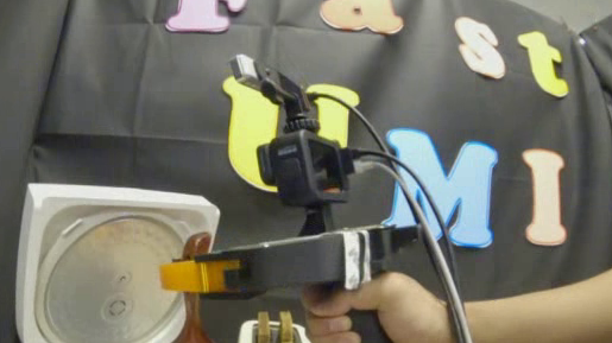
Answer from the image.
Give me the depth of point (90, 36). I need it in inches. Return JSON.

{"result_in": 37.7}

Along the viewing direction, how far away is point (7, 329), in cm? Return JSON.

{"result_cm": 66.9}

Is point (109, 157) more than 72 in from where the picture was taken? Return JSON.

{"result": false}

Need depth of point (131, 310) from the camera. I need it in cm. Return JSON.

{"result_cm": 41.4}

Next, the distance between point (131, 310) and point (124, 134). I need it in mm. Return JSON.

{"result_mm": 663}

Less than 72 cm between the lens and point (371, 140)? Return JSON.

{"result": false}

